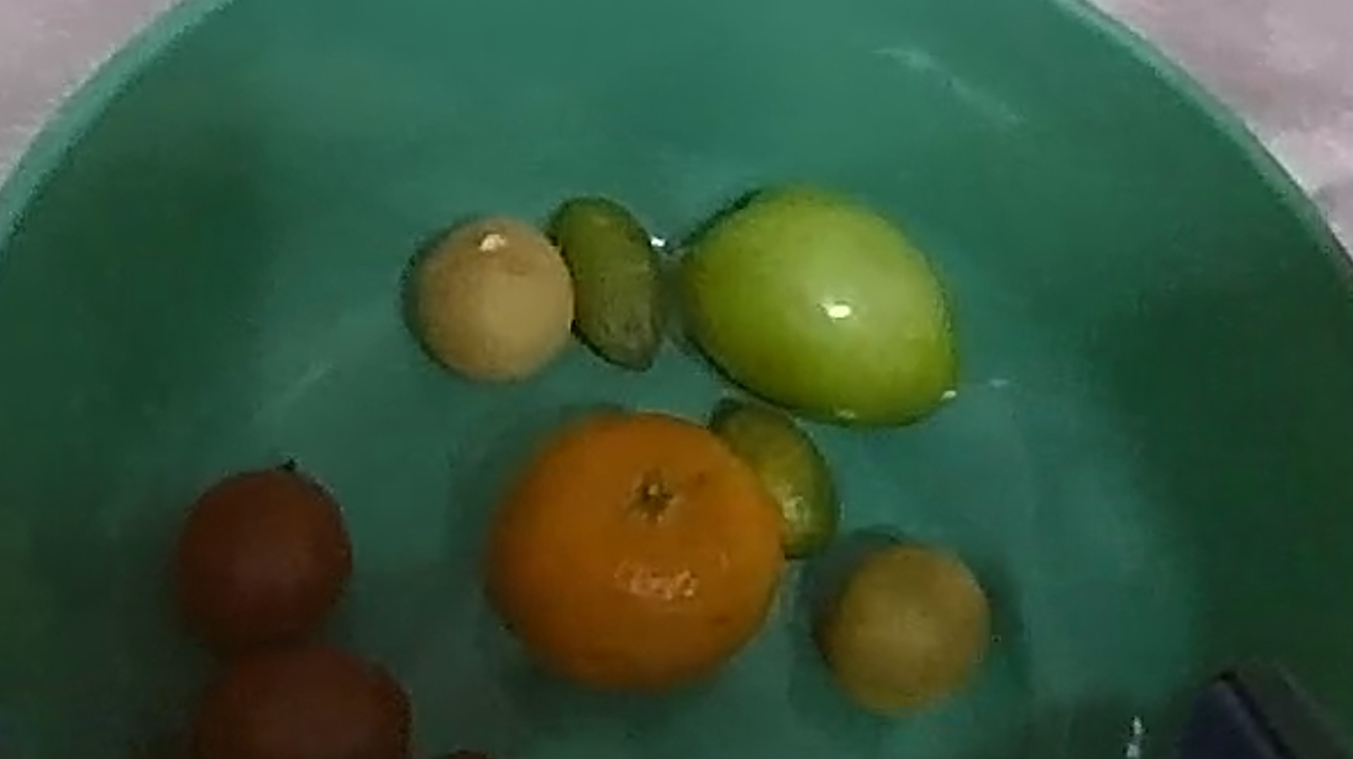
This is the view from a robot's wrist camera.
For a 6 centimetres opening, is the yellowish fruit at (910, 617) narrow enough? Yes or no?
Yes.
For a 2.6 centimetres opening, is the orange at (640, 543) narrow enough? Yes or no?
No.
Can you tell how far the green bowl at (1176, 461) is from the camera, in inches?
About 9.1 inches.
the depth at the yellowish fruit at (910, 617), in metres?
About 0.216 metres.
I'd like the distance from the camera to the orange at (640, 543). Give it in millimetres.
About 200 millimetres.
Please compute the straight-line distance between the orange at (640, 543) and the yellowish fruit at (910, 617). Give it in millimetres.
About 49 millimetres.
